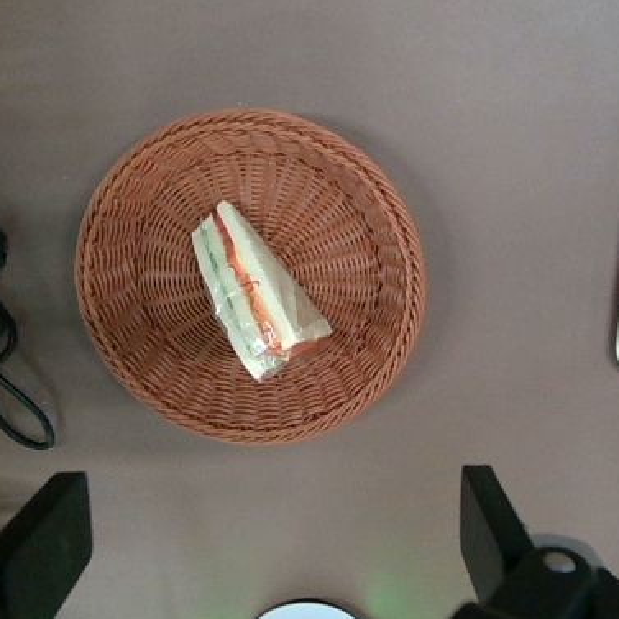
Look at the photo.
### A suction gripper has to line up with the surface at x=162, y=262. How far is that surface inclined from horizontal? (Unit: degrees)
3°

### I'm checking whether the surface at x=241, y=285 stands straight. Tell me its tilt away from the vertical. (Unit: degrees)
50°

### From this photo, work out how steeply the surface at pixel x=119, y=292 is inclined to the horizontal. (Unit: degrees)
61°

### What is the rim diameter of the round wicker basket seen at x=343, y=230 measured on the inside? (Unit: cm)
27.2 cm

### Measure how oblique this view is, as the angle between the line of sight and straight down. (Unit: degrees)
21°

